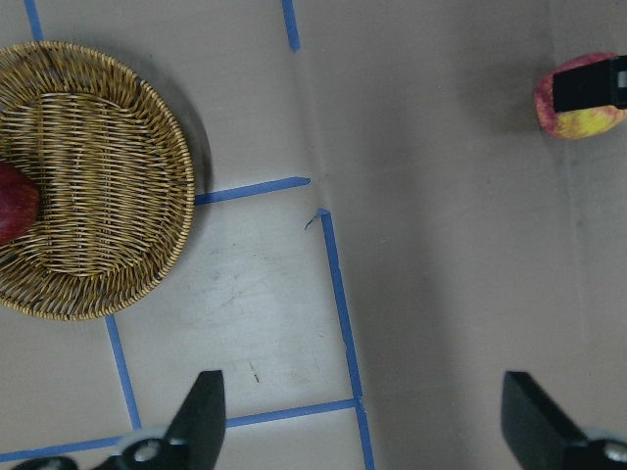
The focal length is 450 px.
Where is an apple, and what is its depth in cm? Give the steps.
Position in the image: (18, 191)
Edge pixels: (19, 171), (19, 236)
Span in the image = 236 - 171 = 65 px
Physical span ~ 5.9 cm
Depth = focal length * physical span / span in the image = 450 * 5.9 / 65 = 40.8 cm
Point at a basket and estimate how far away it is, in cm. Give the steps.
Position in the image: (88, 129)
Edge pixels: (97, 51), (97, 316)
Span in the image = 316 - 51 = 265 px
Physical span ~ 23.9 cm
Depth = focal length * physical span / span in the image = 450 * 23.9 / 265 = 40.6 cm
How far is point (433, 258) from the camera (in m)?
0.452
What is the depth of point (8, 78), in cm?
40.8
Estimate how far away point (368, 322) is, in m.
0.462
